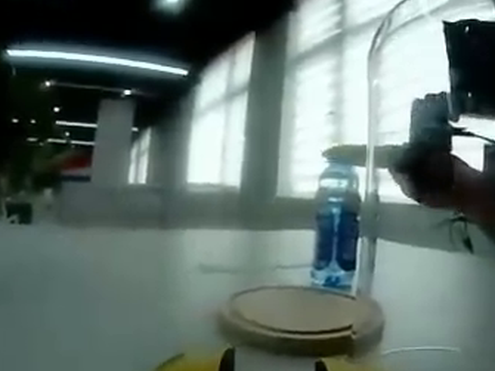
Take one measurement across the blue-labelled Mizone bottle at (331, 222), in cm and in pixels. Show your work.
Real size: about 6.8 cm
Opposite edges: (314, 221), (359, 224)
Size in pixels = sqrt((359 - 314)^2 + (224 - 221)^2) = 45 px
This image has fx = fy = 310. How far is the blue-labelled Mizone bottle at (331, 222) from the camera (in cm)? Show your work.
Depth = focal length * real size / size in pixels = 310 * 6.8 / 45 = 46.8 cm
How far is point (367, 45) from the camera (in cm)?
182.7
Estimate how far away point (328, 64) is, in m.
2.15
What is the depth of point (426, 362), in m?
0.23
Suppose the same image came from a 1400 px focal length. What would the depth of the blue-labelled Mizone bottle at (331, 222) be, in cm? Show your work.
Depth = focal length * real size / size in pixels = 1400 * 6.8 / 45 = 211.6 cm
